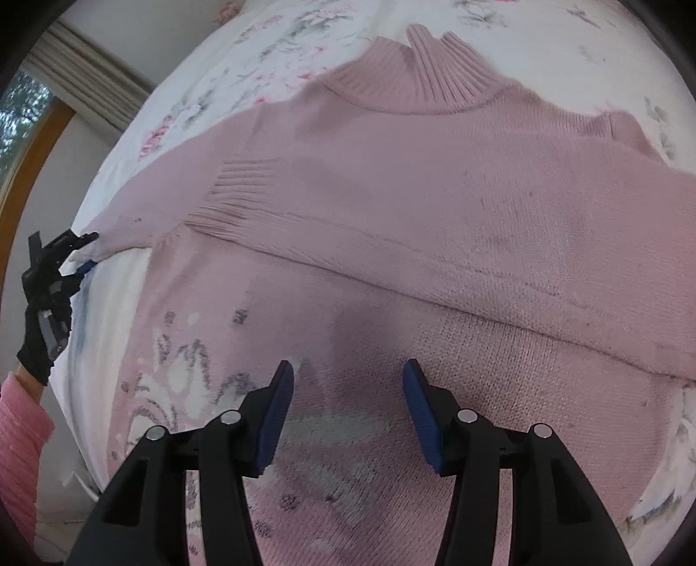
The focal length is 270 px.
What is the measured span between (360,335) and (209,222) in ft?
0.528

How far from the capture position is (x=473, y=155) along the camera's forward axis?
132 millimetres

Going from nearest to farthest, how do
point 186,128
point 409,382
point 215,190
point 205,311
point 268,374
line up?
point 409,382, point 268,374, point 205,311, point 215,190, point 186,128

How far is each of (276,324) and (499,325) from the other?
0.119m

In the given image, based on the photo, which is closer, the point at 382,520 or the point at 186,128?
the point at 382,520

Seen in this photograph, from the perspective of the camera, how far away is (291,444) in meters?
0.126

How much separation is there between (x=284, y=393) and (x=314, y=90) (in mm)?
237

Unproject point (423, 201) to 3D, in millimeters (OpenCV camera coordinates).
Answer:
(42, -52, 137)

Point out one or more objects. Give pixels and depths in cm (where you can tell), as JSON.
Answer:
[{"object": "curtain", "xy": [87, 74]}, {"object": "pink knitted sweater", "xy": [435, 187], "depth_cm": 13.6}]

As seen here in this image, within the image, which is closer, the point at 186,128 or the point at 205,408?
the point at 205,408

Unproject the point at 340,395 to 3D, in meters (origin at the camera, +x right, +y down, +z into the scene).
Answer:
(-0.004, 0.049, 0.127)

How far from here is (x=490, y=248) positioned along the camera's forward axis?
0.117 meters

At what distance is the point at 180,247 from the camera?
0.677 feet

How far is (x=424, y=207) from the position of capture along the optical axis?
5.34 inches

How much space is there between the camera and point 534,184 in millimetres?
113

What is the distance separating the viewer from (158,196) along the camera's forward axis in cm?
25.2

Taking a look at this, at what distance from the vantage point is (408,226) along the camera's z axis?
136 mm

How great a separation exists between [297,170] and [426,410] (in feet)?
0.575
